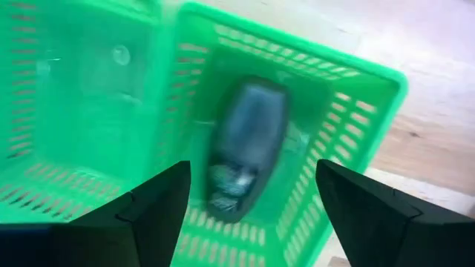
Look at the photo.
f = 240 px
claw tip to the grey oval bottle at pixel (x=245, y=144) distance - 35 millimeters.
